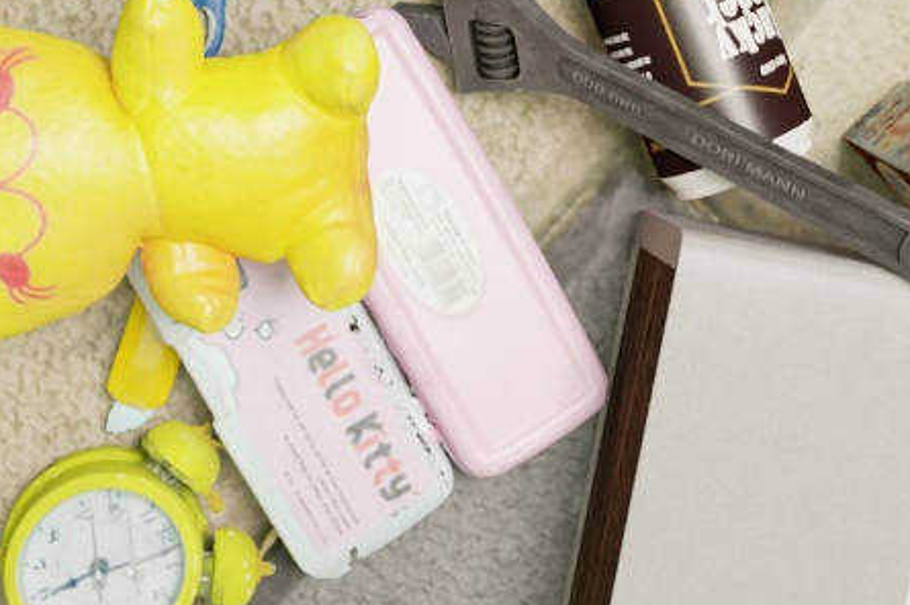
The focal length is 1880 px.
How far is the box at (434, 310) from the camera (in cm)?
77.6
